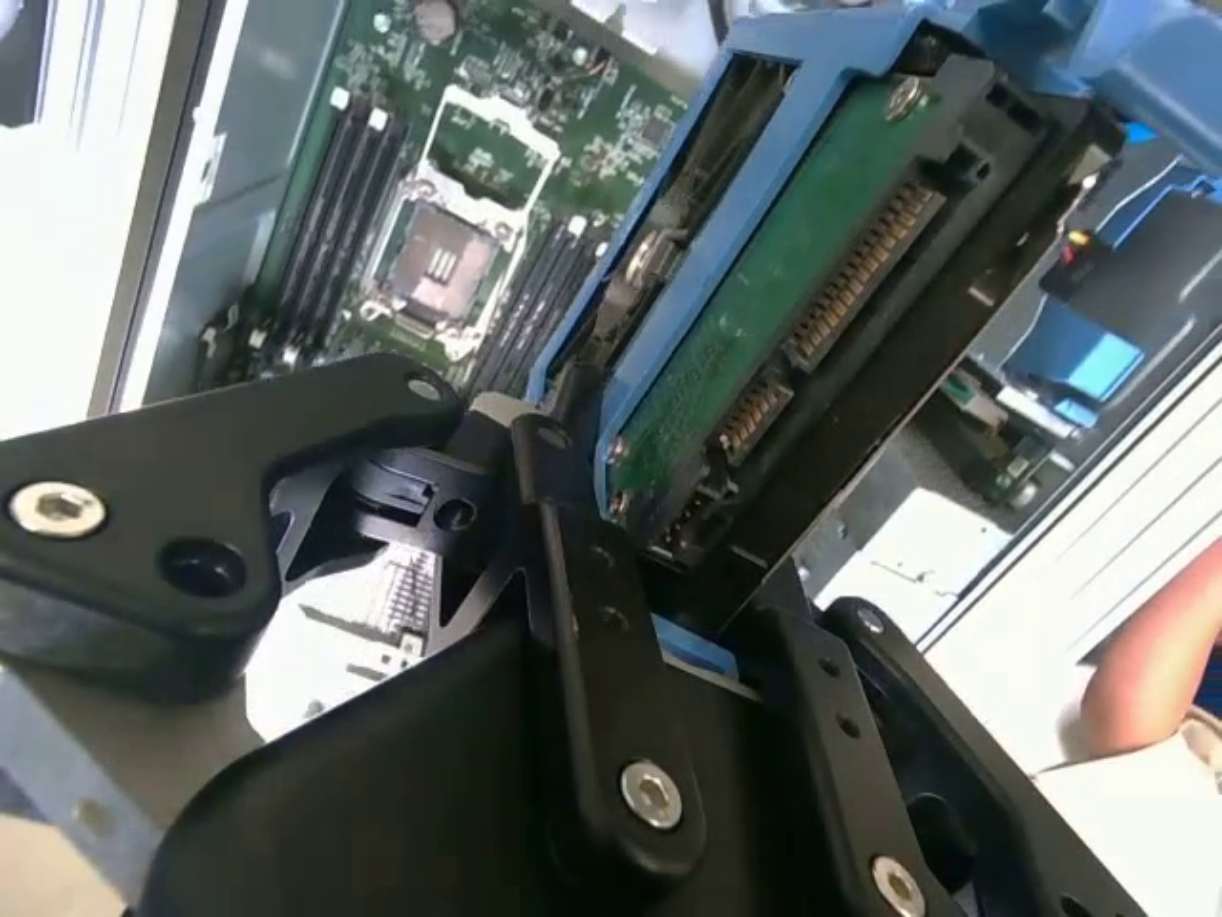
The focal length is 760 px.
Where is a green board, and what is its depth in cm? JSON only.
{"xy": [842, 182], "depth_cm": 9.6}
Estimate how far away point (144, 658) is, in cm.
6.1
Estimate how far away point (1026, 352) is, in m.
0.363
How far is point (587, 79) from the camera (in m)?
0.401
